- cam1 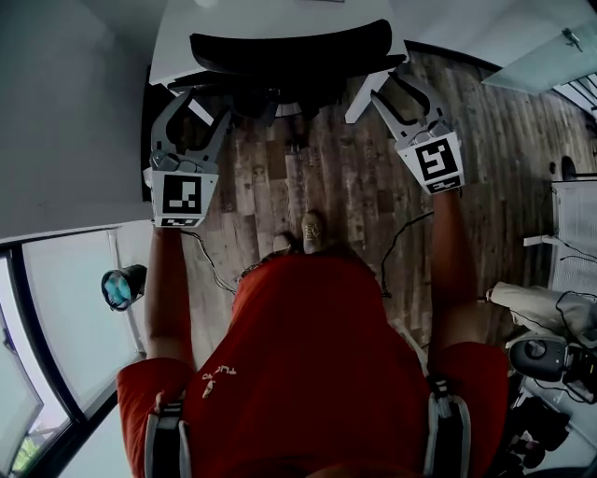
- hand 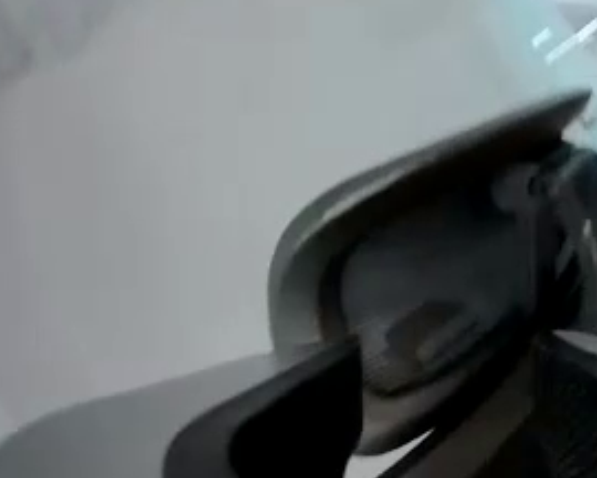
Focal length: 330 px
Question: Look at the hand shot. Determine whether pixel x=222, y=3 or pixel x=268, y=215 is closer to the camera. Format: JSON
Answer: {"value": "pixel x=268, y=215"}

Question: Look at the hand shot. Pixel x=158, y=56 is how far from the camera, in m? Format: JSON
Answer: {"value_m": 1.193}

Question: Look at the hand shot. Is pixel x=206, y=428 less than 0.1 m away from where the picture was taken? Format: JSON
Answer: {"value": true}

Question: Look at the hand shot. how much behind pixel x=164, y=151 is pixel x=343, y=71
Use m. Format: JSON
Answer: {"value_m": 0.175}

